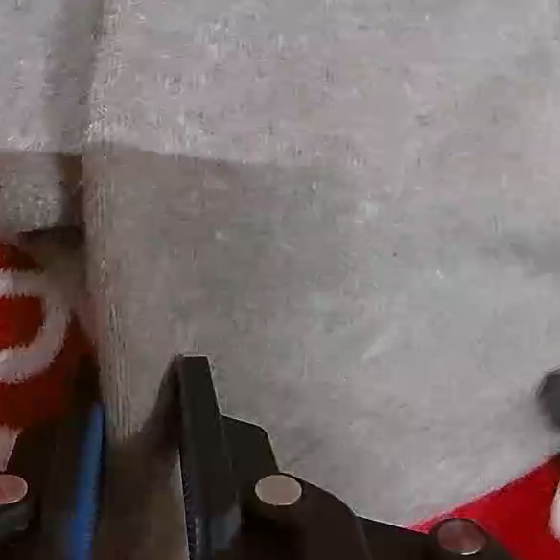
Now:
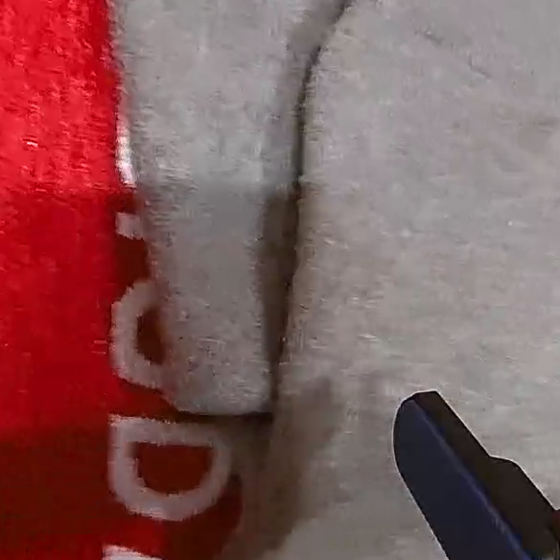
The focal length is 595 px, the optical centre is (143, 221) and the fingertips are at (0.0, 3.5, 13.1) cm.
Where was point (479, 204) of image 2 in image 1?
[322, 21]
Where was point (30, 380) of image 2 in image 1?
out of view
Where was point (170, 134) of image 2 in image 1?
out of view
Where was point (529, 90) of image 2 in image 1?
out of view
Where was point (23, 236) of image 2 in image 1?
out of view
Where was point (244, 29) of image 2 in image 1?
out of view
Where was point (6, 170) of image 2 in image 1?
out of view
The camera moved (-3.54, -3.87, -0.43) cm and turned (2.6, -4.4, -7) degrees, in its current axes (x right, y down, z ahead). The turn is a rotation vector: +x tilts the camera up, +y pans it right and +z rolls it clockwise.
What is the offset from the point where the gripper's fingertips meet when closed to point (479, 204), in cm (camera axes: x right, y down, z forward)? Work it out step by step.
Same point in image 1: (322, 21)
Lens distortion: too large to triangulate
Depth: about 17.2 cm
Right of the camera: about 11.0 cm
Down from the camera: about -0.5 cm
Offset = (right, down, depth) - fingertips = (11.0, -0.5, 17.2) - (0.0, 3.5, 13.1) = (11.0, -4.0, 4.1) cm
Would closing now pinch that exact spot? no
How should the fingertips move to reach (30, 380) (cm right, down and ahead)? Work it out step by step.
Same point in image 1: out of view, so can't triangulate
Depth: about 15.1 cm
Right of the camera: about -3.0 cm
Down from the camera: about 4.2 cm
Offset = (right, down, depth) - fingertips = (-3.0, 4.2, 15.1) - (0.0, 3.5, 13.1) = (-3.0, 0.7, 2.0) cm
Would closing now pinch that exact spot? no
